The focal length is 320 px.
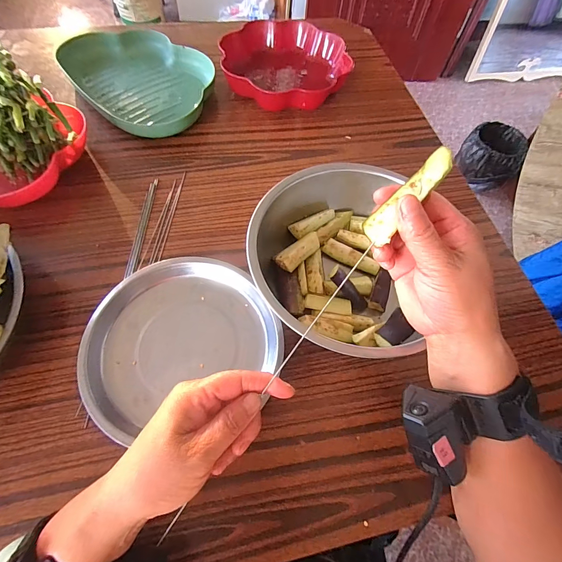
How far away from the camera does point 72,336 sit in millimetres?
339

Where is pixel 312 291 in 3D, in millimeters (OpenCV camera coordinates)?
(34, 11, 350)

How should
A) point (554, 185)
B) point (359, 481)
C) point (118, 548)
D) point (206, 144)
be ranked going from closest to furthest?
point (118, 548) → point (359, 481) → point (206, 144) → point (554, 185)

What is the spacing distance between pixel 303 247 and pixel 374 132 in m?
0.280

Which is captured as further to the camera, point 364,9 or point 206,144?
point 364,9

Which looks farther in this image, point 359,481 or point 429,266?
point 359,481

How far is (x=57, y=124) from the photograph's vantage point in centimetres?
39.9

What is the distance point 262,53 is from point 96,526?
663 millimetres

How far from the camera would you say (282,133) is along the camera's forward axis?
49.4cm

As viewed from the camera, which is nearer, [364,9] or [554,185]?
[554,185]

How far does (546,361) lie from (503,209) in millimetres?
1329

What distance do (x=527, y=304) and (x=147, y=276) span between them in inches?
16.92

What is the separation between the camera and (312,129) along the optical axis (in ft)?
1.658

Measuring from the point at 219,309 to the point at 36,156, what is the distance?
0.997 ft

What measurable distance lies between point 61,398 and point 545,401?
47.2 cm

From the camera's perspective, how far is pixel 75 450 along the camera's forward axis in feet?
0.939

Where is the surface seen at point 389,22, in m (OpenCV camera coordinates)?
(0.522, -1.245, 1.561)

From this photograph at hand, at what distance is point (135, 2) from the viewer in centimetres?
177.2

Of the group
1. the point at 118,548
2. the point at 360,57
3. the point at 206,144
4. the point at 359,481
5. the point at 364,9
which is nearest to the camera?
the point at 118,548

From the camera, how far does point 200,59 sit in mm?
518

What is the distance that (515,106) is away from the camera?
1.843 metres

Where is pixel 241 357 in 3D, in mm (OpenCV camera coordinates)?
(-40, 78, 329)

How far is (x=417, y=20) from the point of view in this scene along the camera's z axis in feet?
5.133
